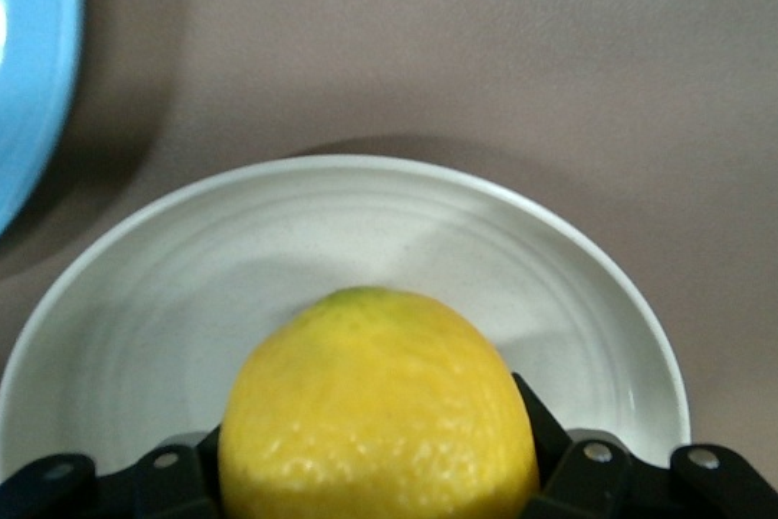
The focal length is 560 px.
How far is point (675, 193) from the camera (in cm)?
17.5
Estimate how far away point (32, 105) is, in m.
0.144
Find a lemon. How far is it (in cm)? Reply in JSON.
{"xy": [377, 414], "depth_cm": 10.5}
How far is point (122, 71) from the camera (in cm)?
15.8
